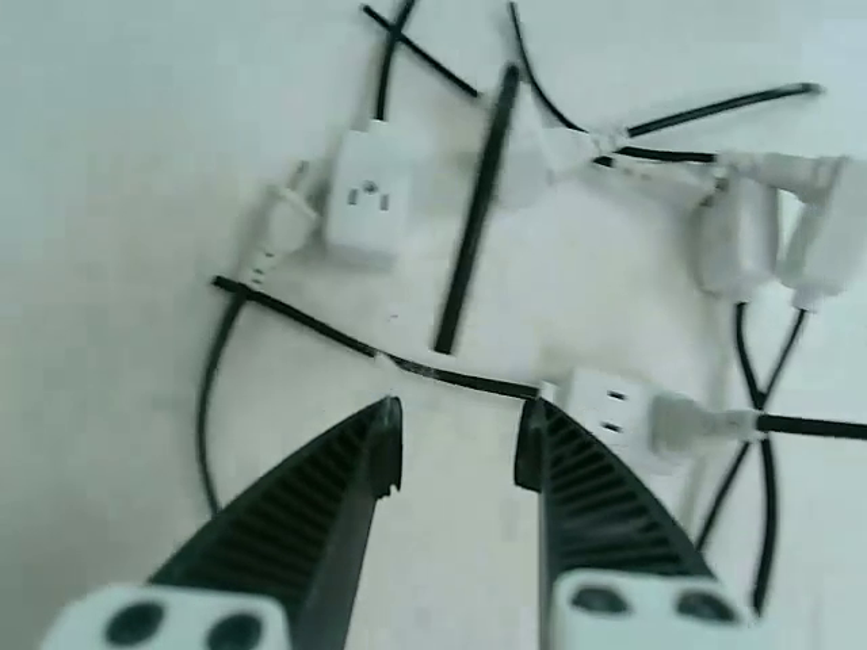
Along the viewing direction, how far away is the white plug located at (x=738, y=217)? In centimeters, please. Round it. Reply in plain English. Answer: The distance from the camera to the white plug located at (x=738, y=217) is 24 cm.
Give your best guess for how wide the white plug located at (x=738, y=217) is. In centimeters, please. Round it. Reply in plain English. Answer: A gripper closing on the white plug located at (x=738, y=217) needs an opening of about 3 cm.
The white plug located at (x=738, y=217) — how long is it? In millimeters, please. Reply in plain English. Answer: Judging from the image, the white plug located at (x=738, y=217) is about 50 mm long.
